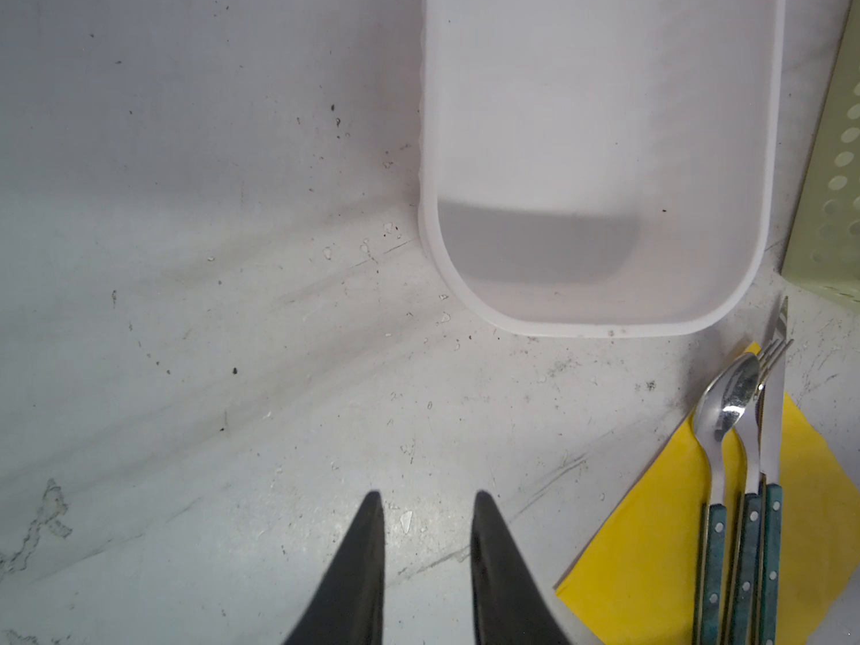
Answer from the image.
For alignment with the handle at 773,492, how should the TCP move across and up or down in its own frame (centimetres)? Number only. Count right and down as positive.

[23.8, 14.6]

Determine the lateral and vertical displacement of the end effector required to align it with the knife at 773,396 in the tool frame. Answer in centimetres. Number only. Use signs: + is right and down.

[24.3, 9.4]

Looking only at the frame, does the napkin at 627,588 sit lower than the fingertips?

yes

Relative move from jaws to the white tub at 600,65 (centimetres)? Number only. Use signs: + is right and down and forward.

[10.2, -9.8, 19.4]

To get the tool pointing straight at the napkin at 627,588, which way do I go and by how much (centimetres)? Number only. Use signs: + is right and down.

[12.8, 18.2]

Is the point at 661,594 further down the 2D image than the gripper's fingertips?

yes

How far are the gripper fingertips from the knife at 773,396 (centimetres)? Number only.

30.0

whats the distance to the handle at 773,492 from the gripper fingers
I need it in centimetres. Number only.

30.2

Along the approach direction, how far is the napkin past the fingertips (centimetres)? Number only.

8.1

